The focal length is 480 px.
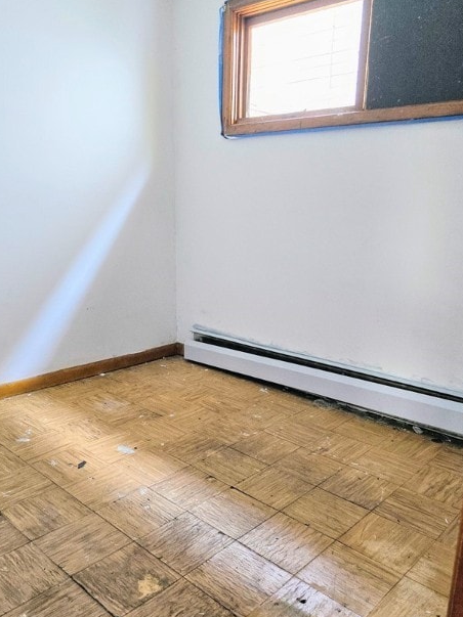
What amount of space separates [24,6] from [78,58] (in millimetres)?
324

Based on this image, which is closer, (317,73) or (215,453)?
(215,453)

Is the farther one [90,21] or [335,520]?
[90,21]

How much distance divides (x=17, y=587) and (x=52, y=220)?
6.13ft

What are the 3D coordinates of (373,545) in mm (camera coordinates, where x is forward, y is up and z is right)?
(1424, -725, 432)

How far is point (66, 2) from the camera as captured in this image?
249 centimetres

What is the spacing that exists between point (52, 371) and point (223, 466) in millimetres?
1299

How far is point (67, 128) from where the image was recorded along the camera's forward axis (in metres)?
2.58

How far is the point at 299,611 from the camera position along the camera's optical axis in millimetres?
1178

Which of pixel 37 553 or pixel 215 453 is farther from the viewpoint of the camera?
pixel 215 453

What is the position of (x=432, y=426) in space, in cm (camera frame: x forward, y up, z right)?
(215, -53, 91)

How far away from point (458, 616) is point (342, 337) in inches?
76.0

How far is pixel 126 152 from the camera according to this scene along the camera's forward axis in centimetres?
286

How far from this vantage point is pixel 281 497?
1.66m

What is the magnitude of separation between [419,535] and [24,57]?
267cm

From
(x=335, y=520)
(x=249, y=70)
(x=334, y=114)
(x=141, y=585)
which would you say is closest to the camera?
(x=141, y=585)

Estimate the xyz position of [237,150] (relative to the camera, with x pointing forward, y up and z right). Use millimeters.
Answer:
(2782, 897, 30)

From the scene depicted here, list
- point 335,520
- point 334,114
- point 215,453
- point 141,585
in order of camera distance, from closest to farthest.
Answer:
point 141,585
point 335,520
point 215,453
point 334,114

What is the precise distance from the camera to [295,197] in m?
2.57

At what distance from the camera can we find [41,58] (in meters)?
2.43

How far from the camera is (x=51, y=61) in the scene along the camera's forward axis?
2.47 meters

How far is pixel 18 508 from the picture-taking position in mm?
1558

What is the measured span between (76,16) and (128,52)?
1.11 ft
